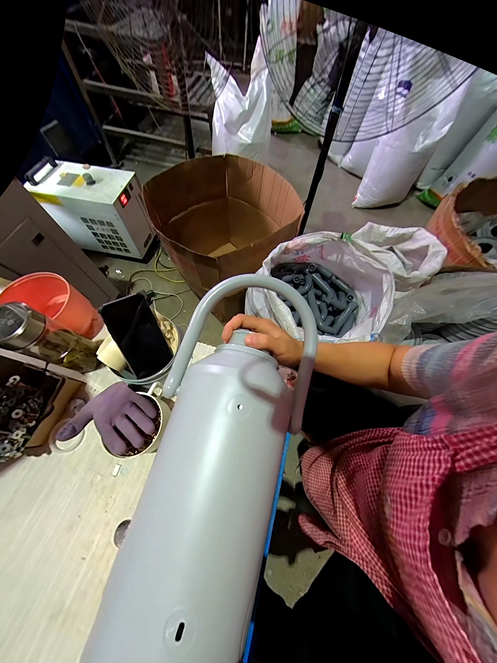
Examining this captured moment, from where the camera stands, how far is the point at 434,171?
150.7 cm

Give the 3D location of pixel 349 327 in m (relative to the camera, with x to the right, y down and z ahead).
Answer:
(0.347, -0.014, 0.733)

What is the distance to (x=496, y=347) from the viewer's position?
0.749 feet

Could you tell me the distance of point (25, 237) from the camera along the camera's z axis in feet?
2.512

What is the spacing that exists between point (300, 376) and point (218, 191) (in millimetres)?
1299

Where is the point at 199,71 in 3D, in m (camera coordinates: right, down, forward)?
(-0.418, -2.209, 1.809)

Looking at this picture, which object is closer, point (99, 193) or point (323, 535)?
point (323, 535)

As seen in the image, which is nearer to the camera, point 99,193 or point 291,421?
point 291,421

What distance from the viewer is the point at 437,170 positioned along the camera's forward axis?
60.27 inches

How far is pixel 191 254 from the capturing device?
796mm

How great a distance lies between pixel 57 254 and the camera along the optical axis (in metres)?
0.885

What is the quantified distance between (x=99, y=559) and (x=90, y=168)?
65.87 inches

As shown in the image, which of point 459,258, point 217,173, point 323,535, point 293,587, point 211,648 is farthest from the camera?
point 217,173

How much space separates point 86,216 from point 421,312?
1627mm

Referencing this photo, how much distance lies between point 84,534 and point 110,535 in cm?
4.4

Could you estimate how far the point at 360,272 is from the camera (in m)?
0.672

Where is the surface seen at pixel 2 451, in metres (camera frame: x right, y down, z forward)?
(-0.407, 0.199, 0.351)

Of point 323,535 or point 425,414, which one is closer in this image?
point 425,414

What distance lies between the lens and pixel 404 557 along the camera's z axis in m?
0.219

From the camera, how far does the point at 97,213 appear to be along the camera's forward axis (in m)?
1.160

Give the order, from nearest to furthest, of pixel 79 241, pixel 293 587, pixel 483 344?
pixel 483 344
pixel 293 587
pixel 79 241

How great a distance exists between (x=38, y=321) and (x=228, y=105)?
1.676 metres

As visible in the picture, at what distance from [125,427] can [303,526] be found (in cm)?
53.6
